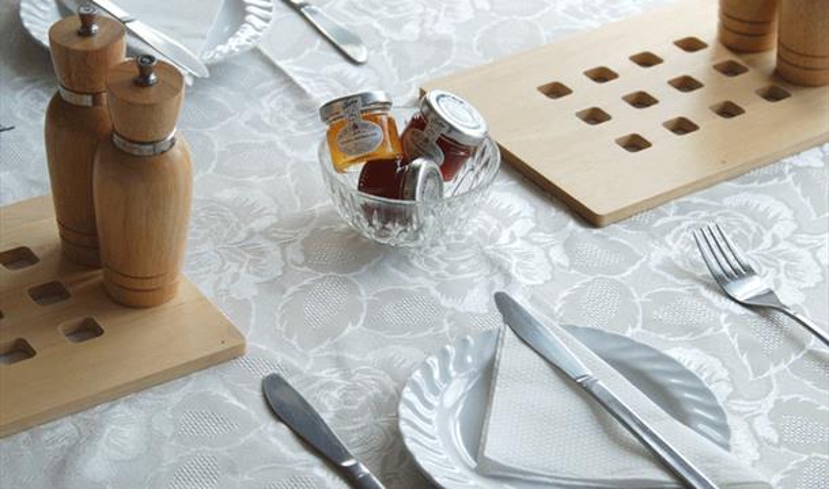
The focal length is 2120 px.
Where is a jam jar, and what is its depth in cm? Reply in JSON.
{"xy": [445, 132], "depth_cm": 125.5}
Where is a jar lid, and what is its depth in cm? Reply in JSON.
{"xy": [359, 98], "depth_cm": 126.1}
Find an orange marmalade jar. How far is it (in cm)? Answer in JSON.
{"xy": [360, 129], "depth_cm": 126.6}
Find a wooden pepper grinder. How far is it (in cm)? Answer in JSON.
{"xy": [143, 185], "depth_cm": 116.5}
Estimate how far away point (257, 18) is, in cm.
151.3
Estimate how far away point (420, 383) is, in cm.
117.2
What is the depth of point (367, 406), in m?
1.187
